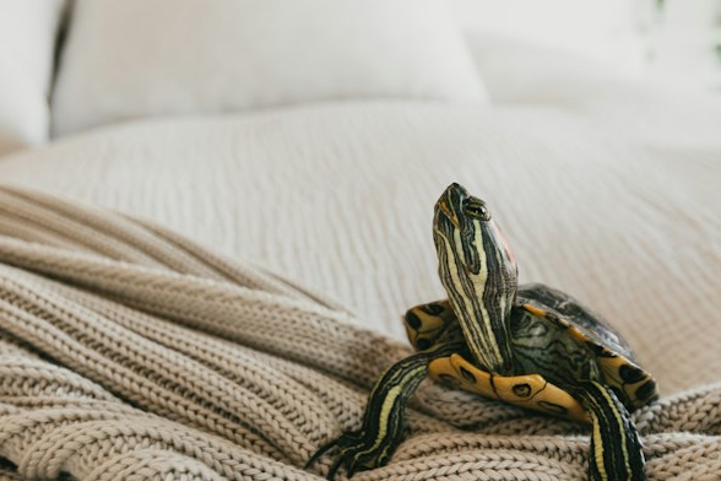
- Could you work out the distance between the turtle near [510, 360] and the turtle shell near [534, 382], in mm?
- 25 mm
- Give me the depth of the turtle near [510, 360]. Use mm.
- 568 mm
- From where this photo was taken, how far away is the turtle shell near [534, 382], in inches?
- 22 in
